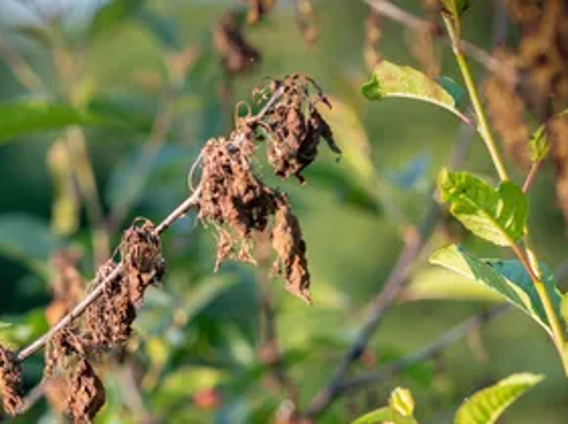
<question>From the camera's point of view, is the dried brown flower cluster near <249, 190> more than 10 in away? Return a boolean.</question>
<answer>True</answer>
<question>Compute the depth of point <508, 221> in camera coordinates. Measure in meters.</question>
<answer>0.620 m</answer>
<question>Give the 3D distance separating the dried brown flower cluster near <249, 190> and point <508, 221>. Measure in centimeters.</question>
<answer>9.7 cm</answer>
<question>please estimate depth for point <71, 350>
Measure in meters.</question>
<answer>0.637 m</answer>
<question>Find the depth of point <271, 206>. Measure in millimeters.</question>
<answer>615 mm</answer>
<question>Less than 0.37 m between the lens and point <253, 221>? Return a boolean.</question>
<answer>False</answer>
